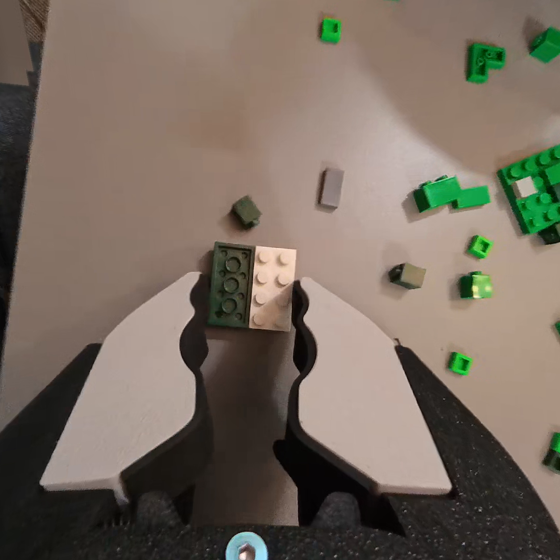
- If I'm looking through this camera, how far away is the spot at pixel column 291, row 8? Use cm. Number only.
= 17
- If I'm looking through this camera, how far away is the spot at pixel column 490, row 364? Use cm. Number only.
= 17
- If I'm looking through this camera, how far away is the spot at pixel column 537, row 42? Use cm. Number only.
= 18
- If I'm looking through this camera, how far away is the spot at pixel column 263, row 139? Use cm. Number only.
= 16
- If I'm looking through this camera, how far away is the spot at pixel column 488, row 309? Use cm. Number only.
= 17
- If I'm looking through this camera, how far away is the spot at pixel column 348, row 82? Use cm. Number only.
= 17
